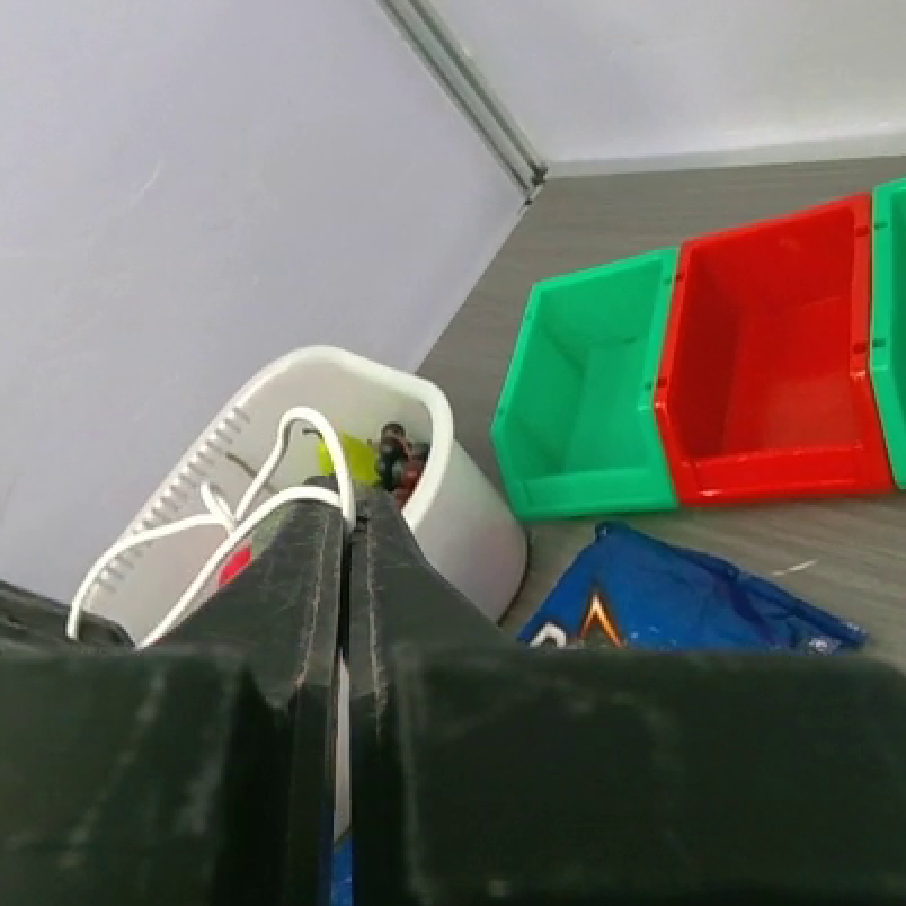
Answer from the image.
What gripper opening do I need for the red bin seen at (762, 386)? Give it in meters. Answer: 0.115 meters
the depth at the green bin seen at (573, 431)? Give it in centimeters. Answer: 66.9 centimeters
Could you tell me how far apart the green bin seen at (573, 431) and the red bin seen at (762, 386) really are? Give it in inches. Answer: 5.5 inches
